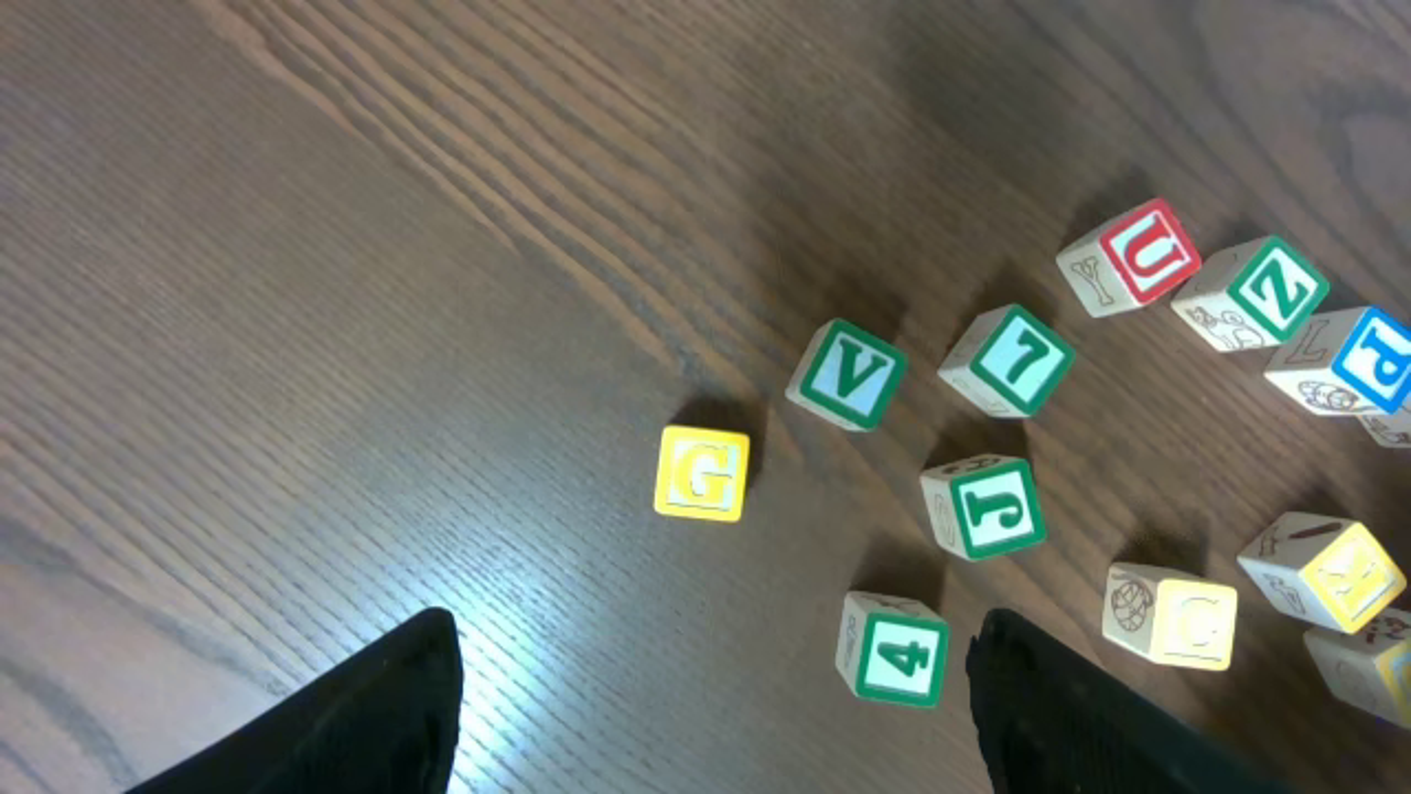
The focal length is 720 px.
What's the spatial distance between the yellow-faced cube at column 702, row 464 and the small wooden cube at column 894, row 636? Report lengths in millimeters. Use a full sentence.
The yellow-faced cube at column 702, row 464 and the small wooden cube at column 894, row 636 are 89 millimeters apart.
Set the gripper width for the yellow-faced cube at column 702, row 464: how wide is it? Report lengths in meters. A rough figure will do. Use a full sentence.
The width of the yellow-faced cube at column 702, row 464 is 0.03 meters.
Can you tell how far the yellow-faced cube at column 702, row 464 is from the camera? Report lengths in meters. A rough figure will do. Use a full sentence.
The range from the camera to the yellow-faced cube at column 702, row 464 is 0.24 meters.
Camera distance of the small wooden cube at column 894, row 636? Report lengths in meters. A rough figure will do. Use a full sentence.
The small wooden cube at column 894, row 636 appears at a camera distance of 0.25 meters.
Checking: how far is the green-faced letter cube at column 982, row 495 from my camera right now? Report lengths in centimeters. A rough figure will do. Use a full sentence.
Measured from the camera, the green-faced letter cube at column 982, row 495 is 25 centimeters away.
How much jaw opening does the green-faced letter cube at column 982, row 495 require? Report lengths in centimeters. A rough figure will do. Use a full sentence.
The green-faced letter cube at column 982, row 495 measures 4 centimeters across.
